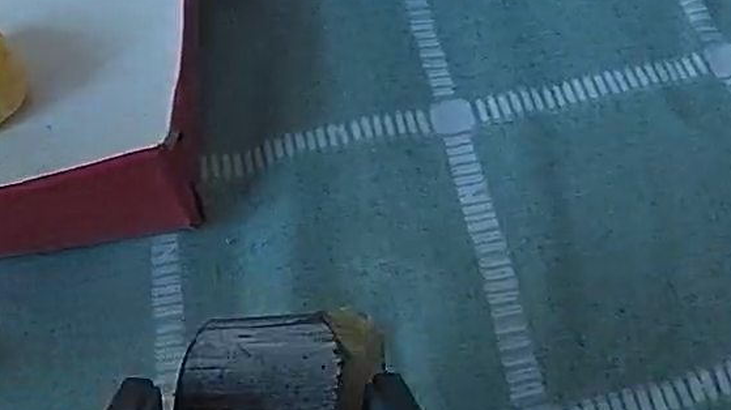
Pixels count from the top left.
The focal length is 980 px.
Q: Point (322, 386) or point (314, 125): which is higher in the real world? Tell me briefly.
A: Of point (322, 386) and point (314, 125), point (322, 386) is higher.
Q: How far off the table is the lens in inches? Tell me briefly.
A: The lens's height over the table is 8.4 inches.
